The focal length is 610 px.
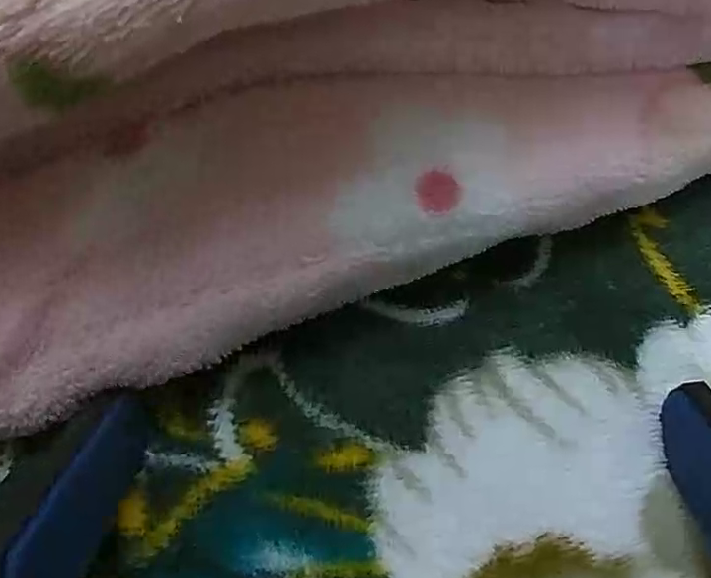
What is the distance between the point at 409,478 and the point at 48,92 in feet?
0.267

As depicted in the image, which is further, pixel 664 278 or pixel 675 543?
pixel 664 278

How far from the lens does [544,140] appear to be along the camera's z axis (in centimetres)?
10.6

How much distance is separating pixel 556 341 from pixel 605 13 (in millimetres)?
64

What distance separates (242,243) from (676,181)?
89 mm

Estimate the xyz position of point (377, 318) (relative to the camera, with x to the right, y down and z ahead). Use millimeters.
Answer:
(4, 6, 116)

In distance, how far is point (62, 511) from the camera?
7.9 centimetres

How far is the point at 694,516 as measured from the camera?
0.290 ft

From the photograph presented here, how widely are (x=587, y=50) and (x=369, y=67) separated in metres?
0.043

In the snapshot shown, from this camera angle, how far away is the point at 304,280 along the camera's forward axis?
0.100 metres

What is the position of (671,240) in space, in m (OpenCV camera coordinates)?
(0.069, -0.009, 0.120)

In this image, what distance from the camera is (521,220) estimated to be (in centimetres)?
10.5

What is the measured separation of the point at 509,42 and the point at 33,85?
0.079 m

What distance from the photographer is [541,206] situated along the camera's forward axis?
4.15 inches

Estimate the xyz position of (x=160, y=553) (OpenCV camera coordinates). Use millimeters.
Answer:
(-34, 47, 95)

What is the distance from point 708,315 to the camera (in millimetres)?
111

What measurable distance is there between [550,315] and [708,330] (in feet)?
0.113

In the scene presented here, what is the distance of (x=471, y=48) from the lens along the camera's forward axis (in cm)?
9.9

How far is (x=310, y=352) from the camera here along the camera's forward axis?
0.113m
